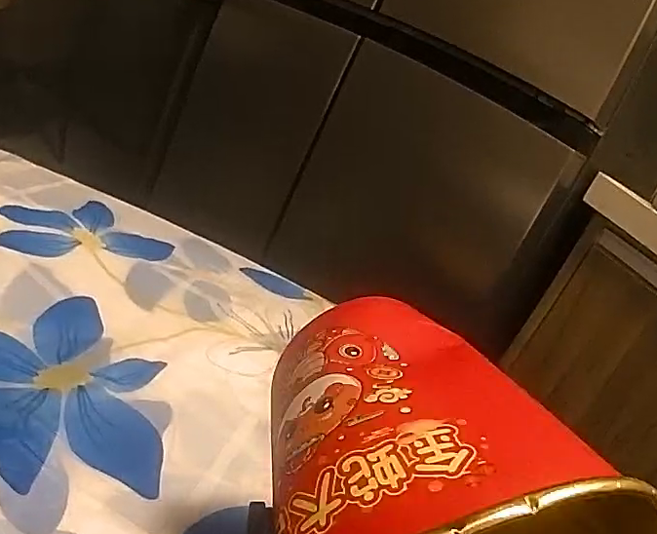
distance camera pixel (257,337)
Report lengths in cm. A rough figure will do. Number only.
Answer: 31
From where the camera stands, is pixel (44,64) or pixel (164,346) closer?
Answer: pixel (164,346)
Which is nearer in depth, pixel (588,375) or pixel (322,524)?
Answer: pixel (322,524)
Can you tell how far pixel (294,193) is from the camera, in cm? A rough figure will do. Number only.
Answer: 95
